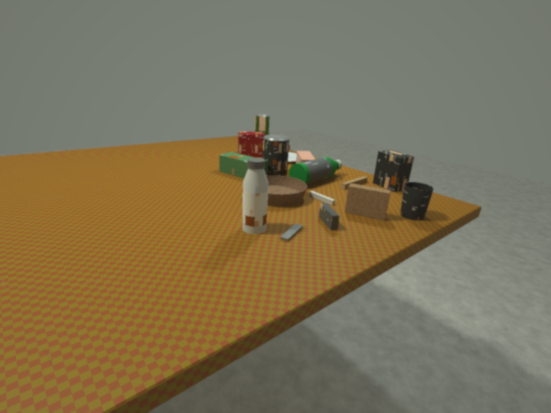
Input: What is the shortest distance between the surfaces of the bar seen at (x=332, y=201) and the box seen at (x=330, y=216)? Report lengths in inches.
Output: 2.8
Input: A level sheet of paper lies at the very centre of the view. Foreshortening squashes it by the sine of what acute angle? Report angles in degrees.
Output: 22
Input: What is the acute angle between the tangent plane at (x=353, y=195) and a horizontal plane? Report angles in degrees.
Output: 90
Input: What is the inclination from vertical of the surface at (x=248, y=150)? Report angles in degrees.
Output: 0
